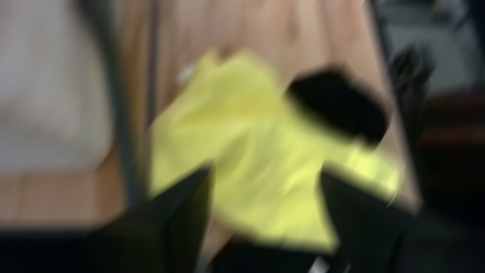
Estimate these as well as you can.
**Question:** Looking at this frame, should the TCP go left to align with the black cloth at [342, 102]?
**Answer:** no

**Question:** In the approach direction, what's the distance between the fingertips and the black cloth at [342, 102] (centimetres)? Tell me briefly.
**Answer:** I'd say 17.8 cm.

